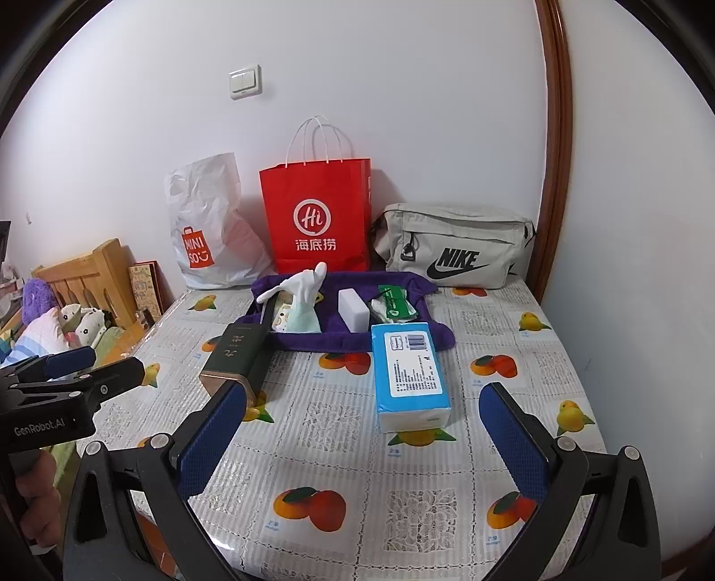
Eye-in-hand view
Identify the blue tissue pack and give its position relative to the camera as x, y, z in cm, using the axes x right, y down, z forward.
5.8, 10.2, 32.1

